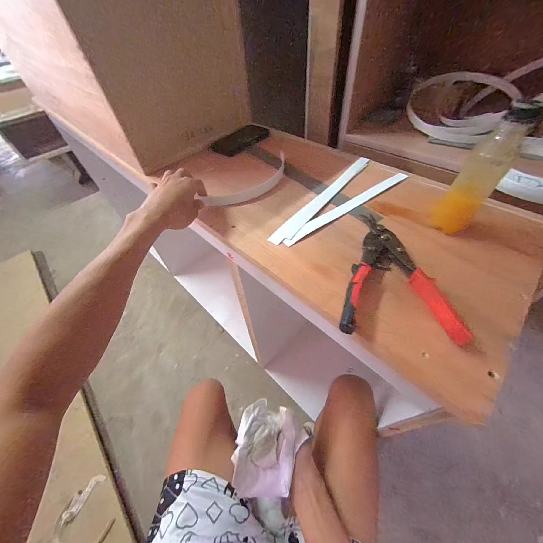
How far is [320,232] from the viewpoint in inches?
16.05

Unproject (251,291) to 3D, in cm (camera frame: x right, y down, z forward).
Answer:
(-9.9, 9.8, 116.6)

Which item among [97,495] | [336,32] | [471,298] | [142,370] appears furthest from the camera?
[142,370]

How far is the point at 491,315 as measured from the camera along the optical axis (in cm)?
30.1

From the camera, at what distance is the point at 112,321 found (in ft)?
1.032

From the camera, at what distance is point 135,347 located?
1237 mm

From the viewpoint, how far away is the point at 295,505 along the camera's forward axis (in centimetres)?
40.0

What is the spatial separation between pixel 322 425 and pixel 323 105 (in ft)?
2.977

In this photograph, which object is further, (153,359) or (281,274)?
(153,359)

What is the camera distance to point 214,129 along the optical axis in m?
0.633

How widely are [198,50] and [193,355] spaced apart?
1.158m

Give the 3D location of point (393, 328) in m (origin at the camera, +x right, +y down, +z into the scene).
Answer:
(0.155, 0.072, 0.295)

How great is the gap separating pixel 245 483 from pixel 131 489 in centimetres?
81.5

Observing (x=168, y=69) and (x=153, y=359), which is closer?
(x=168, y=69)

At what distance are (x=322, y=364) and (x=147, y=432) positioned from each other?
0.823m

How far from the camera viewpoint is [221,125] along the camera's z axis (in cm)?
63.9

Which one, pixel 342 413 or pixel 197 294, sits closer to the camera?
pixel 342 413

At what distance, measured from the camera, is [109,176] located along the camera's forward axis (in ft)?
4.931

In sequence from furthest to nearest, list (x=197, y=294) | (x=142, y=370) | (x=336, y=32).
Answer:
(x=197, y=294) → (x=142, y=370) → (x=336, y=32)

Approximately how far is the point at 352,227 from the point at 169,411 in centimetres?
113.5

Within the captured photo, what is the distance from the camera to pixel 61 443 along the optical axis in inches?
34.69

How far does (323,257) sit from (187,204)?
24.1 cm

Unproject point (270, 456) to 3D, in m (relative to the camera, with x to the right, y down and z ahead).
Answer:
(-0.002, 0.361, 0.457)
